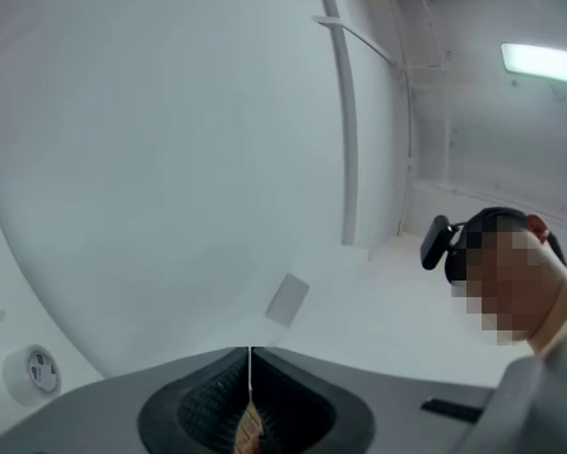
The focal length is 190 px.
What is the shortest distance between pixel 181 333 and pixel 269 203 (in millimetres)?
559

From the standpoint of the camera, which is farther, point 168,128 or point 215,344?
point 215,344

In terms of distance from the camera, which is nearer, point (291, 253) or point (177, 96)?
point (177, 96)

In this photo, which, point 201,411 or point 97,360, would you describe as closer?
point 201,411

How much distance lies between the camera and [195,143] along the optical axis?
1.522 feet

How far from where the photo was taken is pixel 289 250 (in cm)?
81.0

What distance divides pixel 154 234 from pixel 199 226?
129 mm

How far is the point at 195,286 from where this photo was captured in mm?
545

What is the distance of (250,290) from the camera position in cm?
70.7

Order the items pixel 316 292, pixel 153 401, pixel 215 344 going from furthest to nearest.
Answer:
pixel 316 292 → pixel 215 344 → pixel 153 401

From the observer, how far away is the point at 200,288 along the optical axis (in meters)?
0.560

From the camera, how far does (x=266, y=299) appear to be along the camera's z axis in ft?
2.570

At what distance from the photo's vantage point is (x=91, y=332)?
32.5cm

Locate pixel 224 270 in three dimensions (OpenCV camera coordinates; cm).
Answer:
(-19.6, 14.8, 61.1)

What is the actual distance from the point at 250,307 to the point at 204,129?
0.659 metres

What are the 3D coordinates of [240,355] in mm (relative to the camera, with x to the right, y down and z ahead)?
(-21, 69, 87)

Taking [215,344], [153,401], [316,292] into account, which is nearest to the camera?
[153,401]

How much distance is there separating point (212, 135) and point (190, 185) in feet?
0.503

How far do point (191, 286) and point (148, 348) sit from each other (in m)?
0.277

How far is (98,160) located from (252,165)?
0.431 m

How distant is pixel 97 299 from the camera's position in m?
0.339

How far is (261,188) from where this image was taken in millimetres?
648

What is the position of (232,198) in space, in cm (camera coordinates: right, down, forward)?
(-15.5, -9.1, 57.8)
